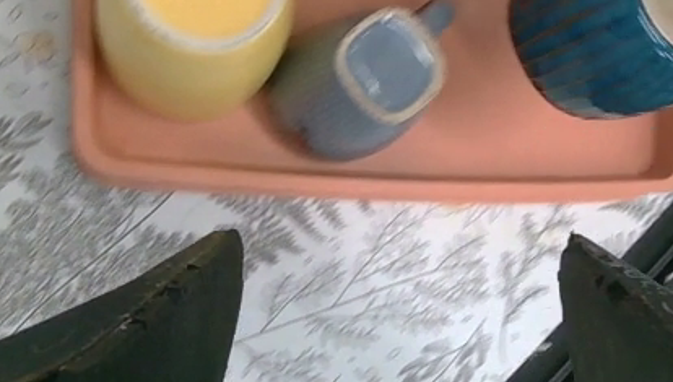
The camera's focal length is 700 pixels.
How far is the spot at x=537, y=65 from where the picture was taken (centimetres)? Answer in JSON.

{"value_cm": 27.5}

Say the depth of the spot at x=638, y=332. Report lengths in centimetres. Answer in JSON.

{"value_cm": 9.5}

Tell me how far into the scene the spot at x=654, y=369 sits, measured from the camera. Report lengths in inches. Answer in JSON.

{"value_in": 3.5}

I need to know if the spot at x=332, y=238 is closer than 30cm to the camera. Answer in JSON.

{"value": false}

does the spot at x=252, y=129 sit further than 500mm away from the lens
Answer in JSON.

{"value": false}

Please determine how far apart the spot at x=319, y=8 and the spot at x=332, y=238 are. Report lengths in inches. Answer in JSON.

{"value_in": 4.8}

